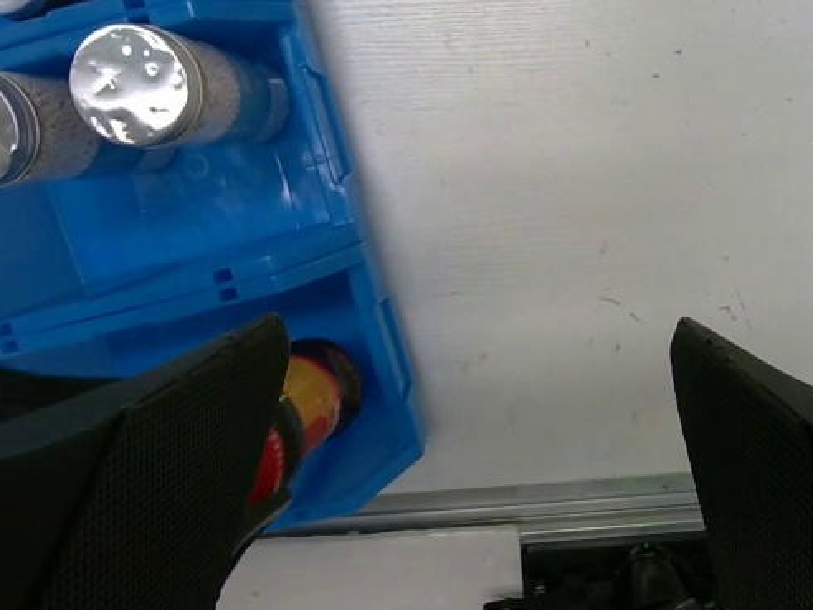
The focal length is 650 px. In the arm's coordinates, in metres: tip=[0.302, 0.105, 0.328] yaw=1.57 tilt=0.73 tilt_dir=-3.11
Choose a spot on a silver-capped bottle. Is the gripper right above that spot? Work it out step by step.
Silver-capped bottle: at (149, 88)
Spot straight below the gripper: (509, 213)
Offset right in the image ≈ -0.167 m
Offset up in the image ≈ 0.072 m
Image right, in the arm's axes = (cos(yaw), sin(yaw)) = (cos(1.57), sin(1.57)) = (0.001, 1.000)
Image up, in the arm's axes = (-sin(yaw), cos(yaw)) = (-1.000, 0.001)
Move = offset right × image right + offset up × image up = -0.167 × (0.001, 1.000) + 0.072 × (-1.000, 0.001) = (-0.072, -0.167) m
New position = tip + move = (0.302, 0.105) + (-0.072, -0.167) = (0.230, -0.062) m
Length of the move = √((-0.072)² + (-0.167)²) = 0.182 m
Lined up (within 0.02 m)? 0.182 ≥ 0.02, so no
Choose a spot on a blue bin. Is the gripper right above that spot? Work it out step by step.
Blue bin: at (281, 220)
Spot straight below the gripper: (509, 213)
Offset right in the image ≈ -0.164 m
Offset up in the image ≈ -0.005 m
Image right, in the arm's axes = (cos(yaw), sin(yaw)) = (cos(1.57), sin(1.57)) = (0.001, 1.000)
Image up, in the arm's axes = (-sin(yaw), cos(yaw)) = (-1.000, 0.001)
Move = offset right × image right + offset up × image up = -0.164 × (0.001, 1.000) + (-0.005) × (-1.000, 0.001) = (0.005, -0.164) m
New position = tip + move = (0.302, 0.105) + (0.005, -0.164) = (0.307, -0.059) m
Length of the move = √(0.005² + (-0.164)²) = 0.164 m
Lined up (within 0.02 m)? 0.164 ≥ 0.02, so no
